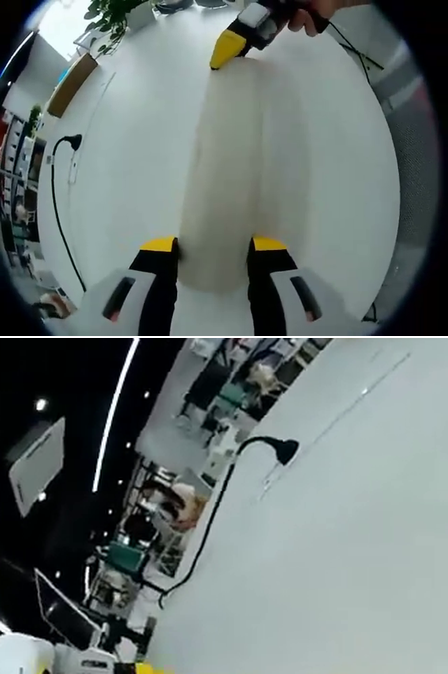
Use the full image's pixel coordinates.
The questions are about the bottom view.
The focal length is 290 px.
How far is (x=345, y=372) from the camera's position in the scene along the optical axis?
0.380 m

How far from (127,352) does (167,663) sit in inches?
200.32

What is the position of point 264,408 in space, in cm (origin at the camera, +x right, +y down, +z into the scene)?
(61.4, -162.2, 455.0)

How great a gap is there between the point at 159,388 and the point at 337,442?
6450 mm

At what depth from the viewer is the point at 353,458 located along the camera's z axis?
8.36 inches

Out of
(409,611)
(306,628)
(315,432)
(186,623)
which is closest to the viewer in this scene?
(409,611)

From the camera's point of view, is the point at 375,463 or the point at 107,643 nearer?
the point at 375,463

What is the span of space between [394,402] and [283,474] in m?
0.179

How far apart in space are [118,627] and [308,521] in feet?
2.339

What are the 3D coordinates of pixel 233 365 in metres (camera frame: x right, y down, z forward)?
(0.081, -2.941, 5.500)

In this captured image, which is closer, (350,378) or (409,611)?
(409,611)

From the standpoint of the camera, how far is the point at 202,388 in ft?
13.672

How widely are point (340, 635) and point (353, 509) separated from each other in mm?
86

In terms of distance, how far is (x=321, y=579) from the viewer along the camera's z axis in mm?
164

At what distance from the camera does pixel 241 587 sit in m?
0.274

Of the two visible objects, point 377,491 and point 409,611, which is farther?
point 377,491

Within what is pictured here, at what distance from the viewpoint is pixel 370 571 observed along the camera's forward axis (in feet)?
0.421

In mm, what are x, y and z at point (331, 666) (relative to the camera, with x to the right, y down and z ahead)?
(49, 76, 114)

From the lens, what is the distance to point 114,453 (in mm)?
5914

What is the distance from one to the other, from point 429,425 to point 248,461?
52.3 centimetres

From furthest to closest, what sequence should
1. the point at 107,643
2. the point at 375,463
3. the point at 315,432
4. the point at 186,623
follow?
1. the point at 107,643
2. the point at 186,623
3. the point at 315,432
4. the point at 375,463

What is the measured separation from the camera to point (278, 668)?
0.149 metres

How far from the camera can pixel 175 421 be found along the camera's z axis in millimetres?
6137
